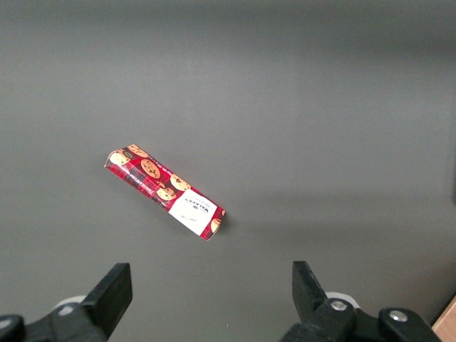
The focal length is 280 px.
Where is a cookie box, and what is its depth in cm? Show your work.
Pixel: (130, 163)
Edge pixels: (113, 151), (218, 227)
Size in the image = √((218 − 113)² + (227 − 151)²) = 130 px
Physical size ≈ 24.0 cm
Depth = focal length × physical size / size in the image = 280 × 24.0 / 130 = 51.7 cm
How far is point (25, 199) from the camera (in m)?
0.558
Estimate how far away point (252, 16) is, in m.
0.497
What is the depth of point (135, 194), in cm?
55.8
